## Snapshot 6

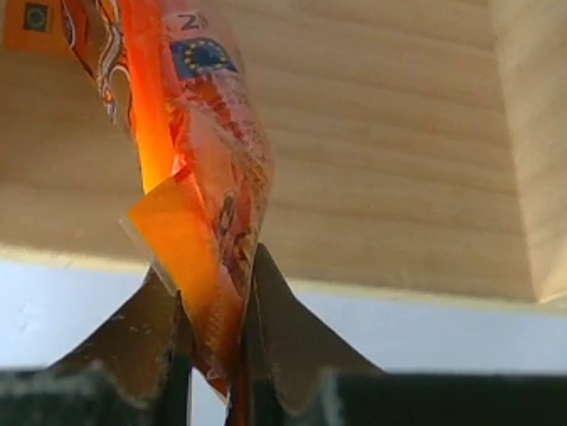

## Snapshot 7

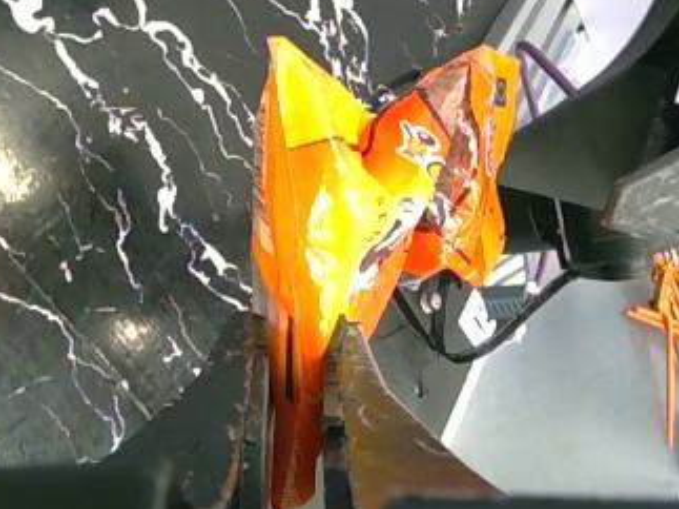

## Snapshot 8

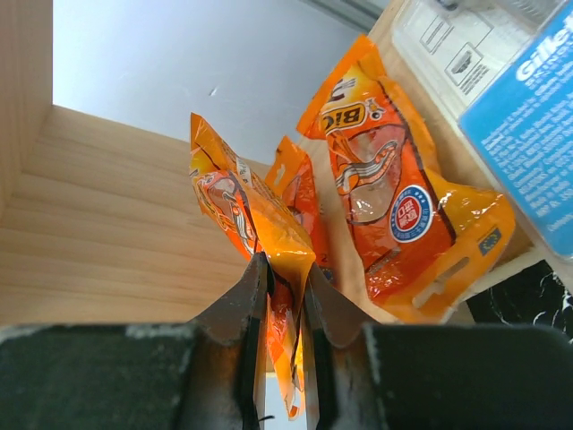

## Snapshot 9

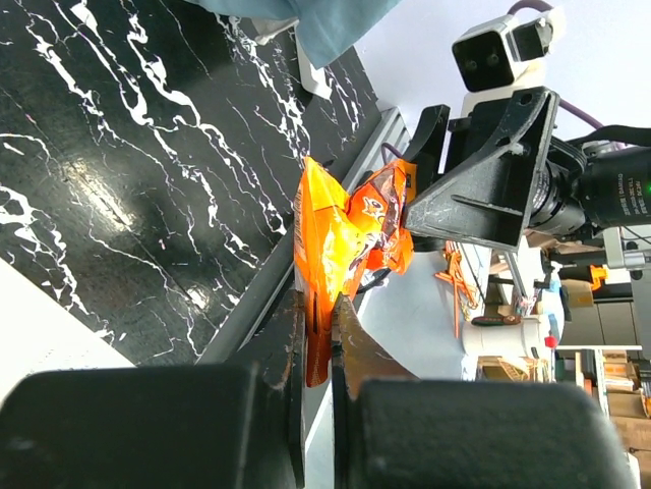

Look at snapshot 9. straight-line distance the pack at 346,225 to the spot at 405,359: 2.2 inches.
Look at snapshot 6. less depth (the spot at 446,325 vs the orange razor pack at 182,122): The orange razor pack at 182,122.
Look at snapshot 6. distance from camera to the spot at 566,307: 9.4 inches.
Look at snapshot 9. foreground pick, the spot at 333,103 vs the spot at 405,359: The spot at 405,359.
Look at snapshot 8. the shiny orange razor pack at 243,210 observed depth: 5.8 inches.
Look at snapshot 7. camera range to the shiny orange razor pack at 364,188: 5.4 inches.
